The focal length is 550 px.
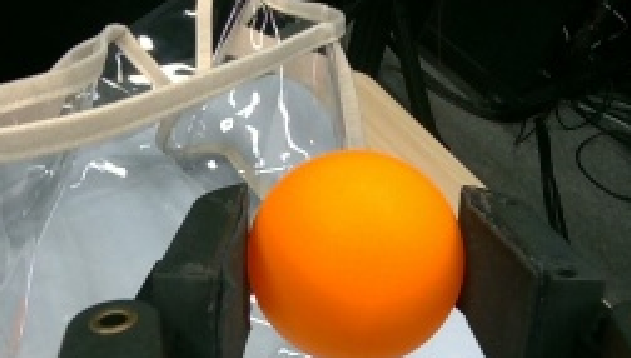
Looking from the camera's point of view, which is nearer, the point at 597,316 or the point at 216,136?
the point at 597,316

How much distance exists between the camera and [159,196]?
1.365 ft

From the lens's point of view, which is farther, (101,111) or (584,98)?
(584,98)

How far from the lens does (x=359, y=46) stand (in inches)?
62.74

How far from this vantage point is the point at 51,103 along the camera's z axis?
225mm

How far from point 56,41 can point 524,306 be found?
135.1 centimetres

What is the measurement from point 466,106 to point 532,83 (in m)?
0.194

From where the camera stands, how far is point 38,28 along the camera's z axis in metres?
1.189

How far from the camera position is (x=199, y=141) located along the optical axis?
443mm

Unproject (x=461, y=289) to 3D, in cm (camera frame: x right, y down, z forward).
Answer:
(2.6, 2.0, 9.6)

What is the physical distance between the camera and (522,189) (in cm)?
148.1

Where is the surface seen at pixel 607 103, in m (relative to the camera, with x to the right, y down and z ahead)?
(0.958, -0.246, 1.799)

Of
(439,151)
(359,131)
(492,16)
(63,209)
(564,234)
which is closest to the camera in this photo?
(359,131)

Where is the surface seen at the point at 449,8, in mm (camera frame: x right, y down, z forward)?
(399, -507, 1642)

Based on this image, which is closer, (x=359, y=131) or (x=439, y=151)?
(x=359, y=131)

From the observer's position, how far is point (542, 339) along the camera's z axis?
7.1 centimetres

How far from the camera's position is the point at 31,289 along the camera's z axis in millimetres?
346

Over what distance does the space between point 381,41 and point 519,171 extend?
538 mm

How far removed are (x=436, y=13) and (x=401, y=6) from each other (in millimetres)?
101

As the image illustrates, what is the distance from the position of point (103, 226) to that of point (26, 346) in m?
0.098

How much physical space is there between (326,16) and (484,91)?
1421 millimetres

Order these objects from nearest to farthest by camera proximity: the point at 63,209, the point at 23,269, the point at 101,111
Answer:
the point at 101,111, the point at 23,269, the point at 63,209

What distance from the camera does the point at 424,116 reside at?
1.517 metres
